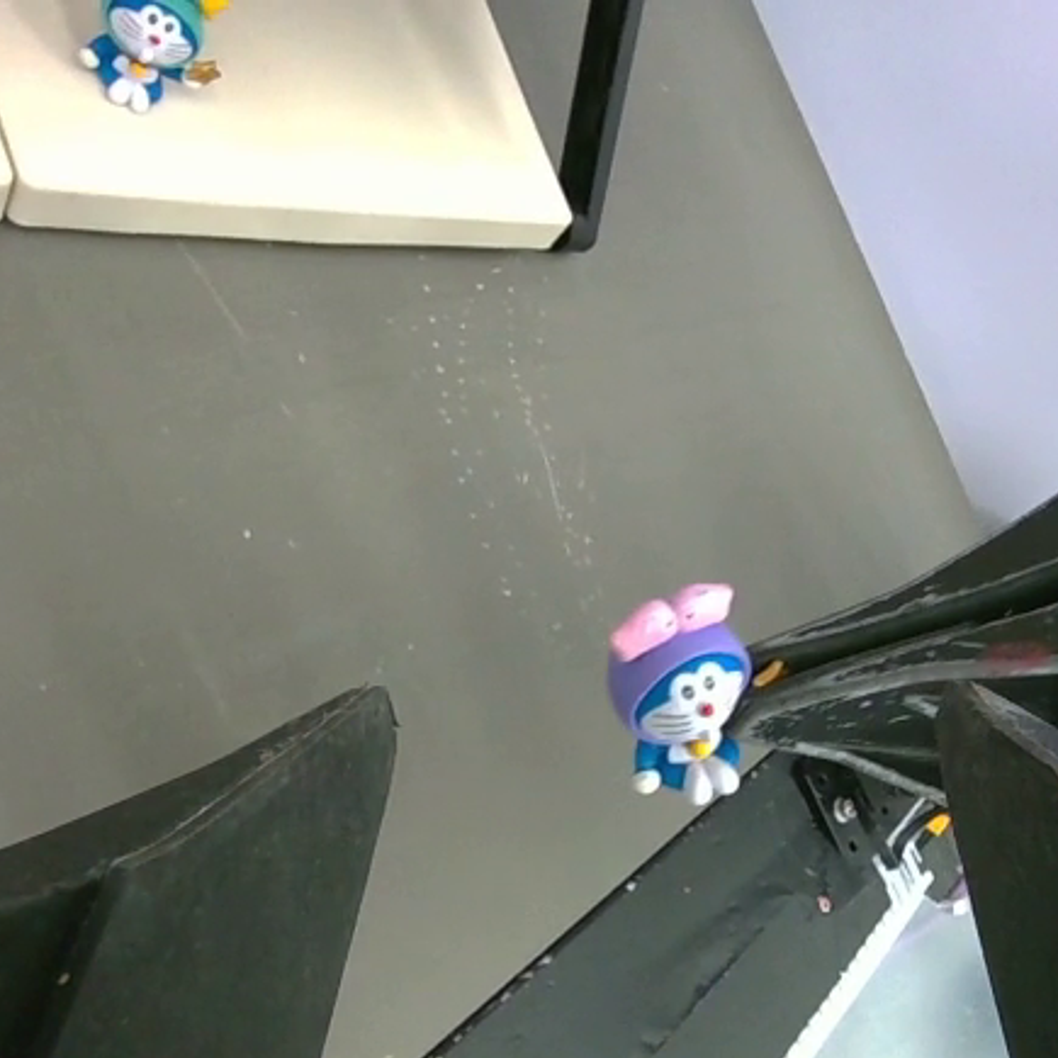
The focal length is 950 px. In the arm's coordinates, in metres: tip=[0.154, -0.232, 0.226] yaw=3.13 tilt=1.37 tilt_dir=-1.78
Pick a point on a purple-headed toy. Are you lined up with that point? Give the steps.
Purple-headed toy: at (677, 662)
Going straight down, the gripper lands at: (187, 851)
Gap right in the picture: about 0.021 m
Gap up in the picture: about 0.017 m
Picture right, in the arm's axes = (cos(yaw), sin(yaw)) = (cos(3.13), sin(3.13)) = (-1.000, 0.012)
Picture up, in the arm's axes = (-sin(yaw), cos(yaw)) = (-0.012, -1.000)
Move = gap right * picture right + gap up * picture up = 0.021 * (-1.000, 0.012) + 0.017 * (-0.012, -1.000) = (-0.021, -0.017) m
Goal = tip + move = (0.154, -0.232) + (-0.021, -0.017) = (0.133, -0.249) m
Distance to move = sqrt((-0.021)^2 + (-0.017)^2) = 0.027 m
Lined up (within 0.02 m)? 0.027 >= 0.02, so no
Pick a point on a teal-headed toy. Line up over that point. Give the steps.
Teal-headed toy: at (152, 42)
Going straight down, the gripper lands at: (187, 851)
Gap right in the picture: about -0.081 m
Gap up in the picture: about 0.231 m
Picture right, in the arm's axes = (cos(yaw), sin(yaw)) = (cos(3.13), sin(3.13)) = (-1.000, 0.012)
Picture up, in the arm's axes = (-sin(yaw), cos(yaw)) = (-0.012, -1.000)
Move = gap right * picture right + gap up * picture up = -0.081 * (-1.000, 0.012) + 0.231 * (-0.012, -1.000) = (0.078, -0.232) m
Goal = tip + move = (0.154, -0.232) + (0.078, -0.232) = (0.232, -0.464) m
Distance to move = sqrt(0.078^2 + (-0.232)^2) = 0.245 m
Lined up before the move (within 0.02 m)? 0.245 >= 0.02, so no
